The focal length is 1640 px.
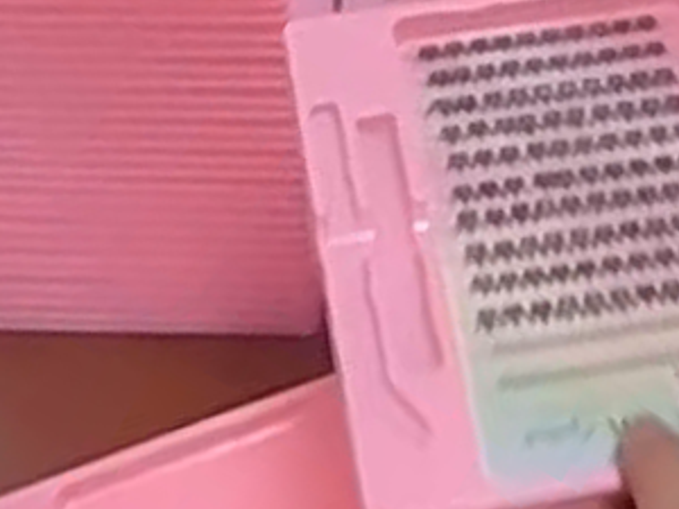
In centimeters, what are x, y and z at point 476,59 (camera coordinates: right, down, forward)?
(5.0, -7.1, 59.4)

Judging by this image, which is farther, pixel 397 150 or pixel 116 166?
pixel 116 166

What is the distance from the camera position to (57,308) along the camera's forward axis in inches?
33.49

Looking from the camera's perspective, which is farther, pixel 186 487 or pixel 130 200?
pixel 130 200

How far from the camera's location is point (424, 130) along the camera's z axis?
58.2 cm

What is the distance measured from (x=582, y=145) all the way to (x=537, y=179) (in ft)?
0.073

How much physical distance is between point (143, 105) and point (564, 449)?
286 millimetres

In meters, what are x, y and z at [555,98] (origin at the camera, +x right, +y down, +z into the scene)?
(0.078, -0.057, 0.588)

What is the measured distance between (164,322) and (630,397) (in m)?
0.359

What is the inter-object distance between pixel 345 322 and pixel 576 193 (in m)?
0.097

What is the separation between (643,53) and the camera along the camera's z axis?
594 mm

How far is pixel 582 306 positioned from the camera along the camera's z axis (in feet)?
1.804

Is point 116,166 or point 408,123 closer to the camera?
point 408,123

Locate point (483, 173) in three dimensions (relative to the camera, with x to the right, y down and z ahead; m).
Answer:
(0.051, -0.029, 0.575)

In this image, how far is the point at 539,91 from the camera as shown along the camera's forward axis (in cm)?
59.0

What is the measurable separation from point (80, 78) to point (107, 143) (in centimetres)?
4.8

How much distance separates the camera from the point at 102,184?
78.3 centimetres

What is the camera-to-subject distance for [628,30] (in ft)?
1.963

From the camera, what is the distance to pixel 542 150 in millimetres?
579

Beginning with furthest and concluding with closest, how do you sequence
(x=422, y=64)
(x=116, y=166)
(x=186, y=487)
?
(x=116, y=166), (x=186, y=487), (x=422, y=64)

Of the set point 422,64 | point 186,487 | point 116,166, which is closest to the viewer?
point 422,64

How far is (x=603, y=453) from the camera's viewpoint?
1.706ft
